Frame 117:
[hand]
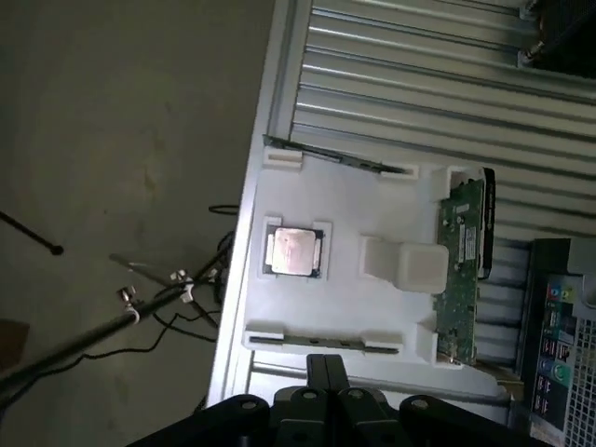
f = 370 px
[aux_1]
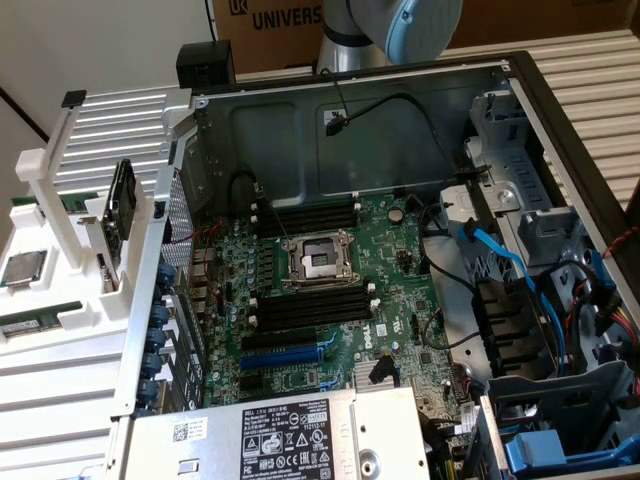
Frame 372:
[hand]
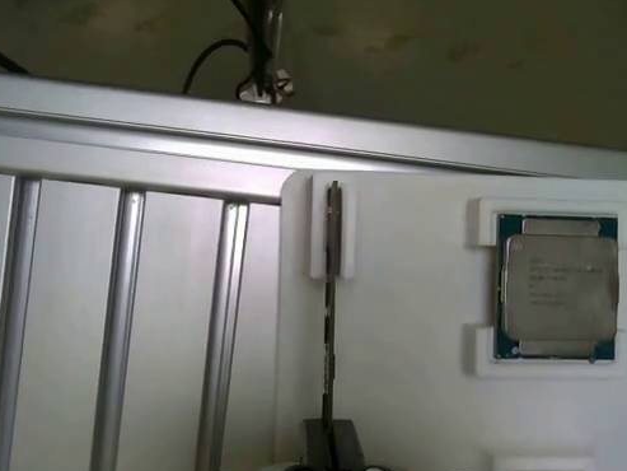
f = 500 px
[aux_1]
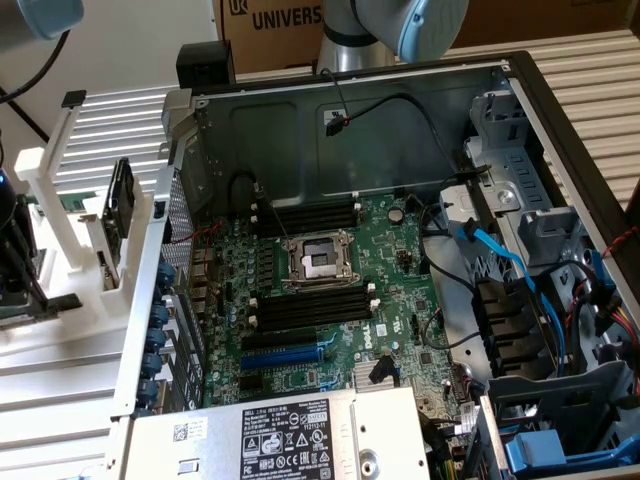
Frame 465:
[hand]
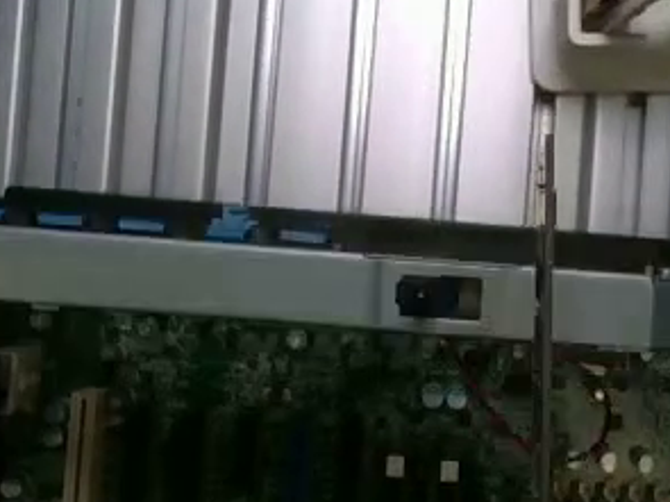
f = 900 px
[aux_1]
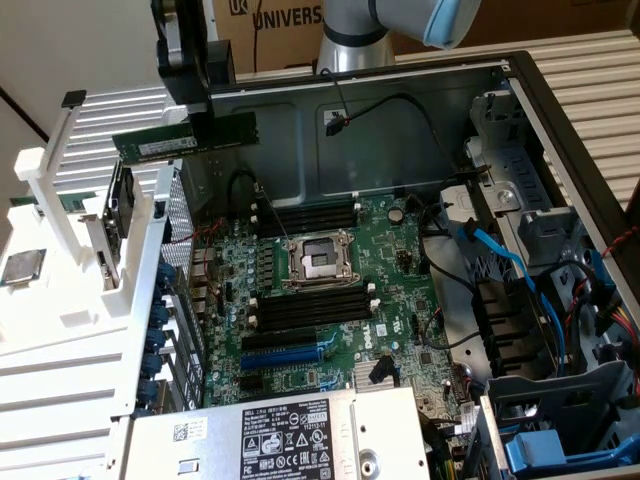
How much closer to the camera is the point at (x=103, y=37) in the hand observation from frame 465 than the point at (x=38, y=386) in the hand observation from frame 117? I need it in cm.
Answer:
80 centimeters
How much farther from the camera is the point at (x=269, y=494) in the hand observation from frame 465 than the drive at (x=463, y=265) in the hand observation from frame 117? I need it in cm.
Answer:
7 centimeters
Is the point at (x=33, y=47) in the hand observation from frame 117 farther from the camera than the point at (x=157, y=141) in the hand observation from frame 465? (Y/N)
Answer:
Y
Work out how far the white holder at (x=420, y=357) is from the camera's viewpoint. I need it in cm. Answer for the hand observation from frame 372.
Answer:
approximately 19 centimeters
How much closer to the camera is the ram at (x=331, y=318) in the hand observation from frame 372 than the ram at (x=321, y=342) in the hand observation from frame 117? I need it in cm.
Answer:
17 centimeters
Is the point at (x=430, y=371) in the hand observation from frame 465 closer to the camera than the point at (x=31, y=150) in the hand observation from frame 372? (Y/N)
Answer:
N
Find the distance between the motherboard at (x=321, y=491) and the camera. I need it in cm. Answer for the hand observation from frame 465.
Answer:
approximately 36 centimeters
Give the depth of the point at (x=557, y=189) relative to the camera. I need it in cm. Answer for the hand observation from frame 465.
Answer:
approximately 37 centimeters
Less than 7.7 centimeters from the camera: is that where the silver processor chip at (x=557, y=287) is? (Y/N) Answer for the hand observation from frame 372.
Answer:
N
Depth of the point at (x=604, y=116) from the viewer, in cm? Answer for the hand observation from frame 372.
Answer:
approximately 113 centimeters
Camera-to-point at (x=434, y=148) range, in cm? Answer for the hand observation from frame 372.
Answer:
approximately 20 centimeters
